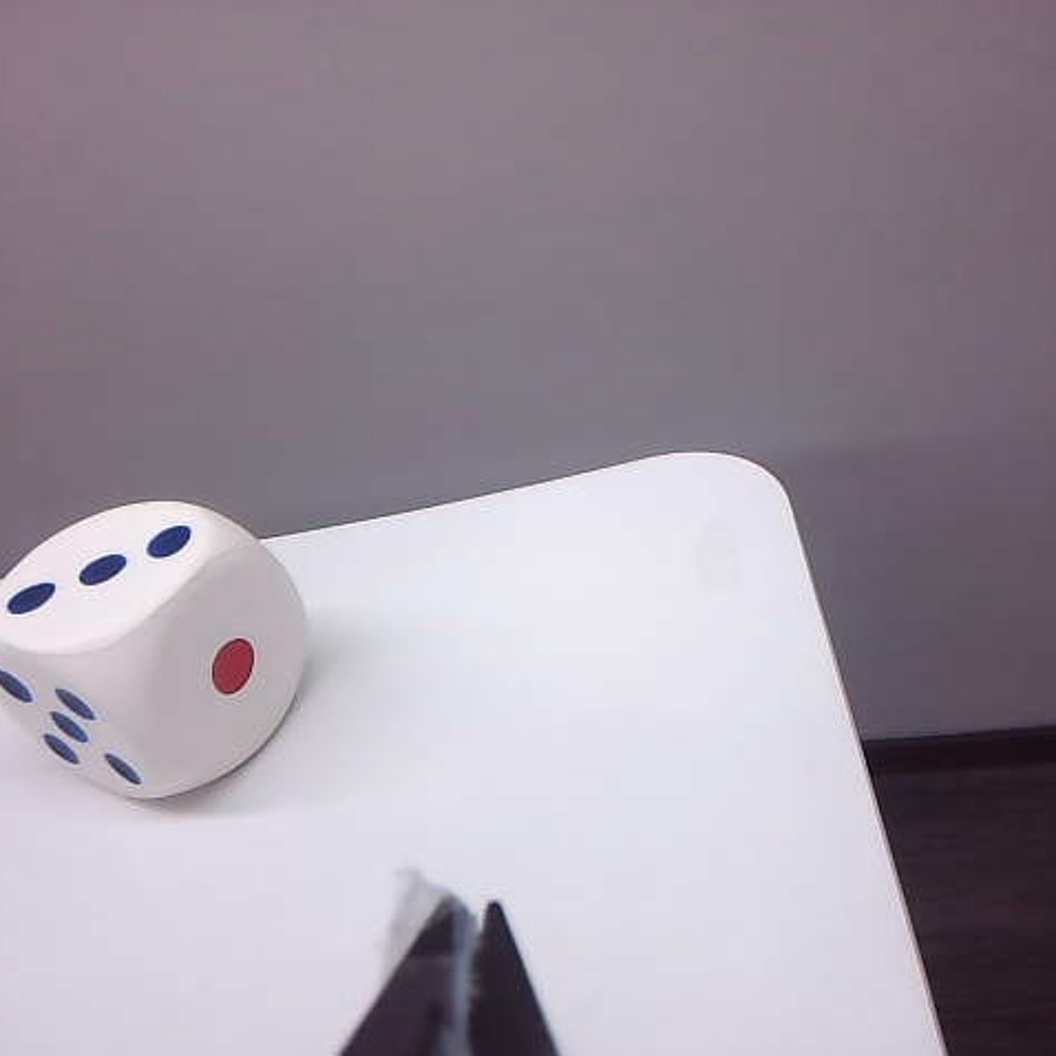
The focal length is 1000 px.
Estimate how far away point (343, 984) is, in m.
0.307
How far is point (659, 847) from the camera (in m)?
0.325
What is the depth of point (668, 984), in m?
0.289
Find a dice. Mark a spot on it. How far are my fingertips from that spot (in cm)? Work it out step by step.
Where the fingertips would meet: at (468, 918), depth ~ 9.6 cm
Dice: at (144, 650), depth ~ 32.9 cm
Ahead = object depth - fingertip depth = 32.9 - 9.6 = 23.3 cm
Right of the fingertips ~ -12.8 cm
Down from the fingertips ~ 0.3 cm
Total distance = sqrt(ahead**2 + right**2 + down**2) = sqrt(23.3**2 + (-12.8)**2 + 0.3**2) = 26.6 cm
